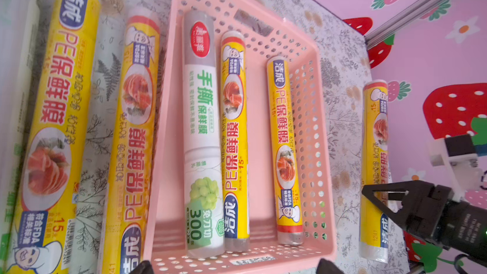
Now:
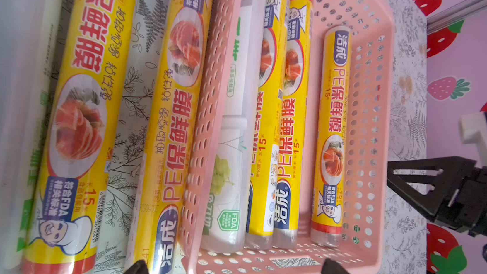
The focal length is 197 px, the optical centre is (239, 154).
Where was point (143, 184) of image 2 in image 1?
[107, 208]
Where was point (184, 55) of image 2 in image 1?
[136, 100]
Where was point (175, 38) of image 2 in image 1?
[127, 88]
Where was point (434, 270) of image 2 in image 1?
[417, 258]
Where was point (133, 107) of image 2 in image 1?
[97, 147]
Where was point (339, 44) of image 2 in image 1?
[277, 71]
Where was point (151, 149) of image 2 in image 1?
[112, 179]
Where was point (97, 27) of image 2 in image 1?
[60, 90]
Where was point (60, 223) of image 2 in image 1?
[33, 249]
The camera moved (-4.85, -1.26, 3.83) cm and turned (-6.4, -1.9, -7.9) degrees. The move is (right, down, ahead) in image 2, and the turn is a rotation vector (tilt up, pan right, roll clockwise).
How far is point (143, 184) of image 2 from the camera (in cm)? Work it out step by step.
Match in image 1: (107, 208)
Lens distortion: small
Corrected for the turn = (107, 208) rotated by (6.4, 1.9, 7.9) degrees = (114, 167)
Disparity in x = 114 - 143 = -29 px
Pixels from centre = 114 - 239 = -125 px
Depth = (focal length · move right - pixels from centre · move ahead) / disparity = (197 · (-4.85) - (-125) · 3.83) / (-29) = (-955.45 - (-478.75)) / (-29) = -476.7 / (-29) = 16.4 cm
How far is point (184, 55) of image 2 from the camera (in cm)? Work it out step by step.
Match in image 1: (136, 100)
Lens distortion: small, but non-square pixels can throw off triangulation
Depth ≈ 17.5 cm
